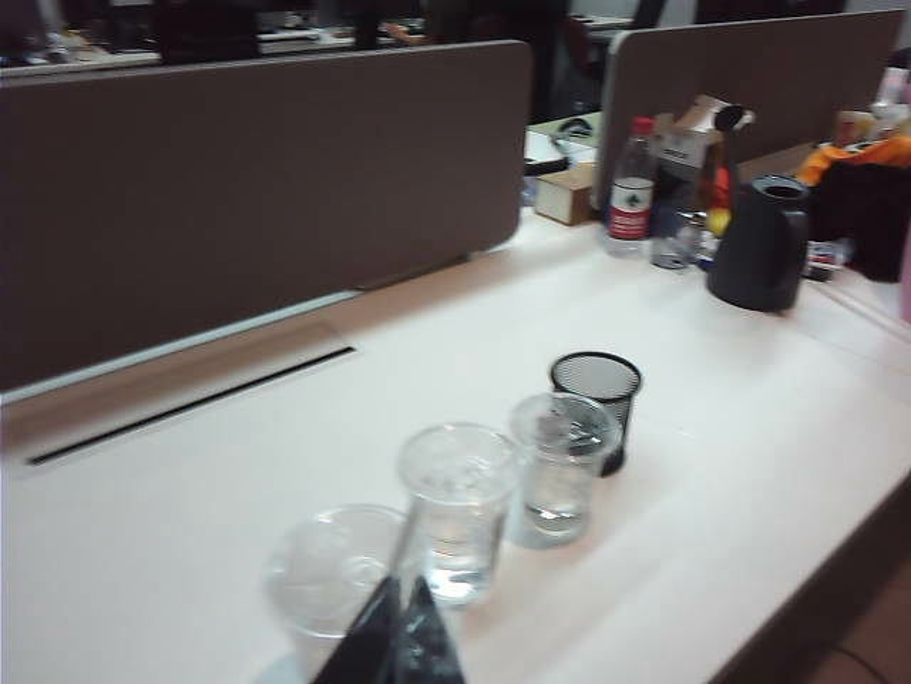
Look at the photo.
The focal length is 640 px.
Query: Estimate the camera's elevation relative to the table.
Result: Around 44.9 cm
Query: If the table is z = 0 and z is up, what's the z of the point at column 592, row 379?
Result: Around 8.2 cm
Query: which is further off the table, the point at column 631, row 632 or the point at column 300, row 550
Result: The point at column 300, row 550
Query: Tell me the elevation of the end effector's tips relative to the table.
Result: Around 36.8 cm
